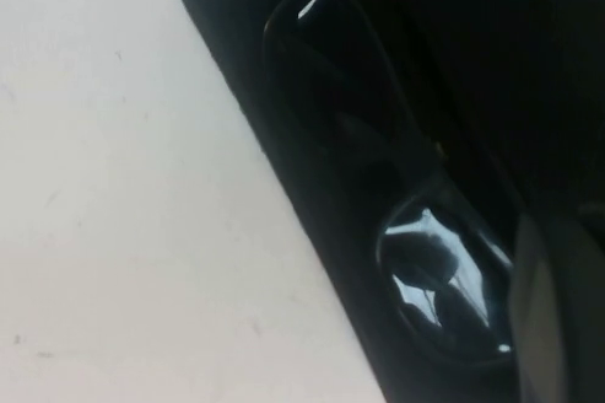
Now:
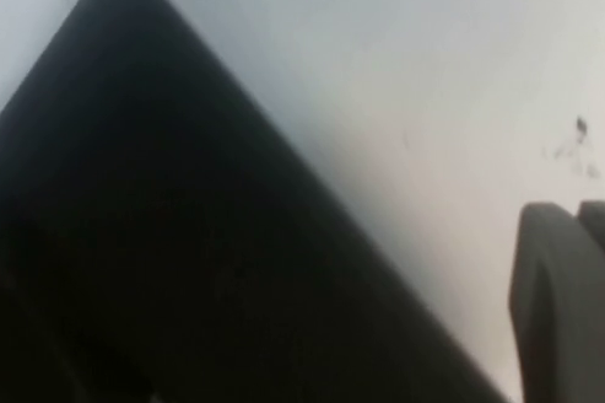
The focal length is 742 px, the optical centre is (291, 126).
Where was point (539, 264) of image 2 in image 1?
on the gripper
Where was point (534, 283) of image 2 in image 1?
on the gripper
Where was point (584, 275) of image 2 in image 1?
on the gripper
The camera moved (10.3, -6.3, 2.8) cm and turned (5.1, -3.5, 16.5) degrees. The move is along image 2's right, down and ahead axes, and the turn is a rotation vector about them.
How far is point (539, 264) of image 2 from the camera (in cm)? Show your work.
Same point in image 1: it moves with the camera, so can't triangulate
Depth by eye ~ 10.4 cm
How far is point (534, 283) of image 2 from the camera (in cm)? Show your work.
Same point in image 1: it moves with the camera, so can't triangulate
Depth by eye ~ 10.7 cm
